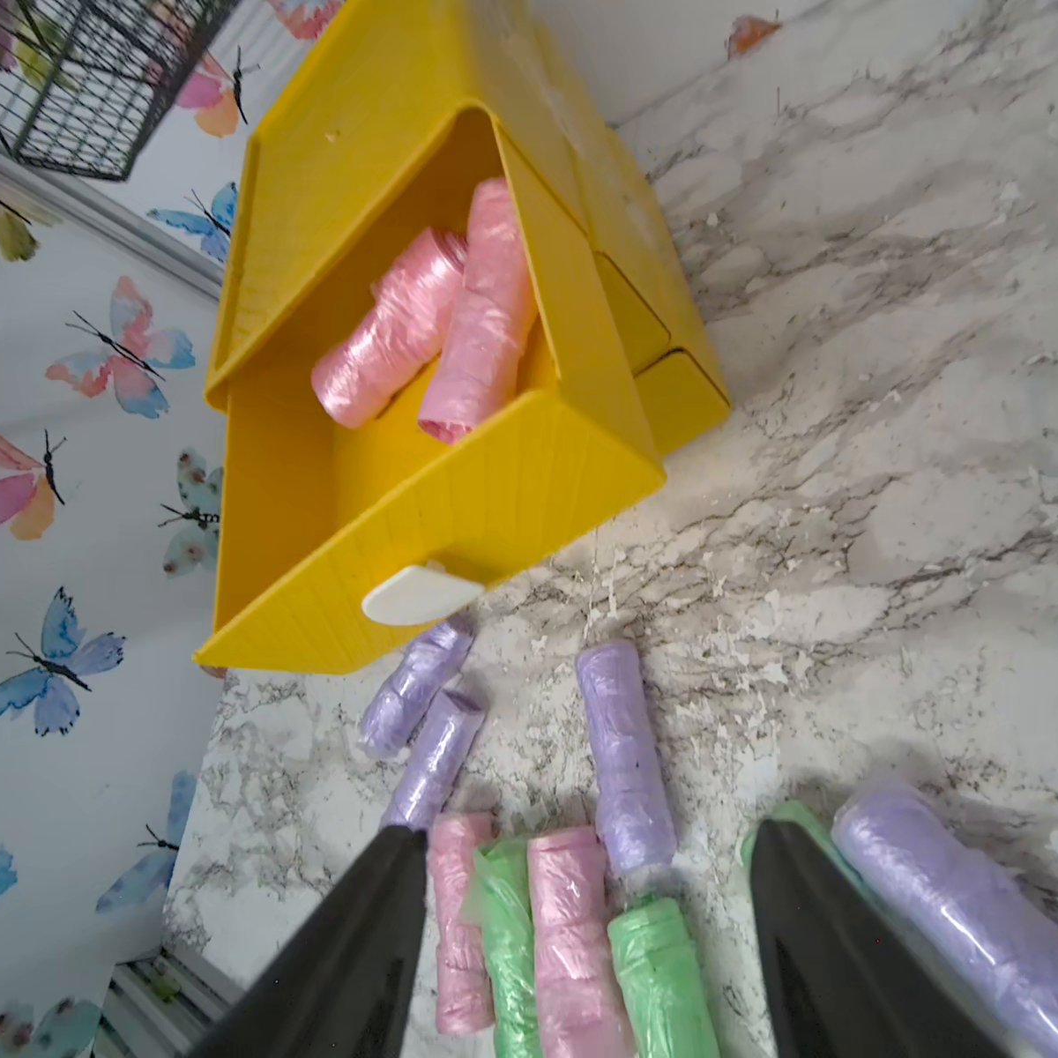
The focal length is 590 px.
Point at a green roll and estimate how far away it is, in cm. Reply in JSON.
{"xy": [659, 975], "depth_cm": 26.8}
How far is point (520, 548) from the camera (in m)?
0.212
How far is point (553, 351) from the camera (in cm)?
16.2
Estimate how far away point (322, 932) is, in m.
0.073
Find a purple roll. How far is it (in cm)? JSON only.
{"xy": [636, 821], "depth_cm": 29.3}
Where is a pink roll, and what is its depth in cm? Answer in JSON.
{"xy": [395, 339], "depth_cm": 27.5}
